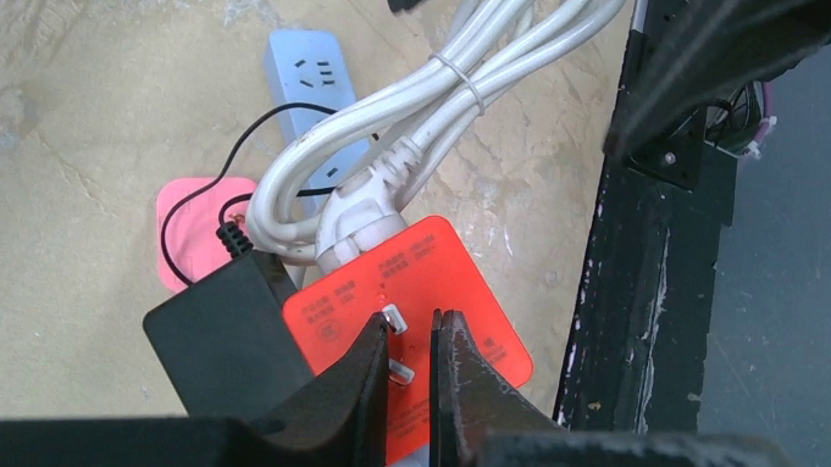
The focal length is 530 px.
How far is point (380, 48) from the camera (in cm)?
36.5
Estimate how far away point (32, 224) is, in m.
0.27
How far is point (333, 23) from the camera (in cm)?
35.7
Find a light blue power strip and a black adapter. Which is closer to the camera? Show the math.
Light blue power strip: at (306, 70), depth ≈ 32.0 cm
Black adapter: at (231, 357), depth ≈ 16.2 cm
Compare the depths: 16.2 < 32.0
Closer to the camera: black adapter
